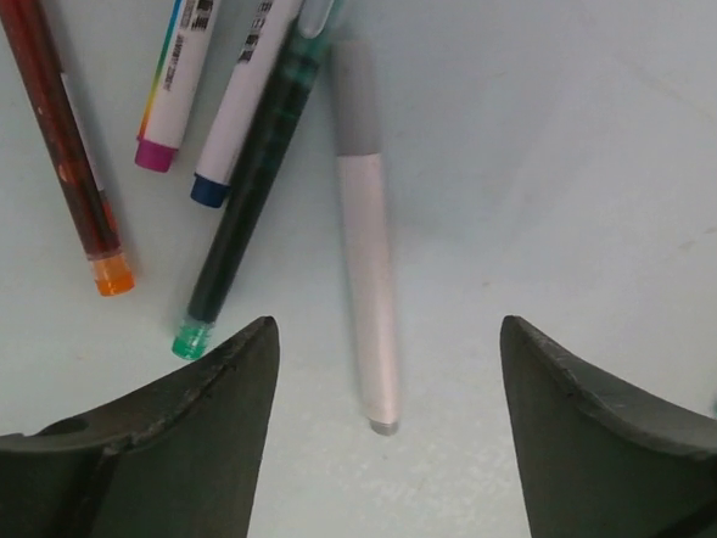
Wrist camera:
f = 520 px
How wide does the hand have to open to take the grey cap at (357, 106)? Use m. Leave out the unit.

0.012

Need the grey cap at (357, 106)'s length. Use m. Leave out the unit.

0.032

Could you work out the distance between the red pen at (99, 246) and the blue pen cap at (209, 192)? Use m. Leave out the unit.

0.033

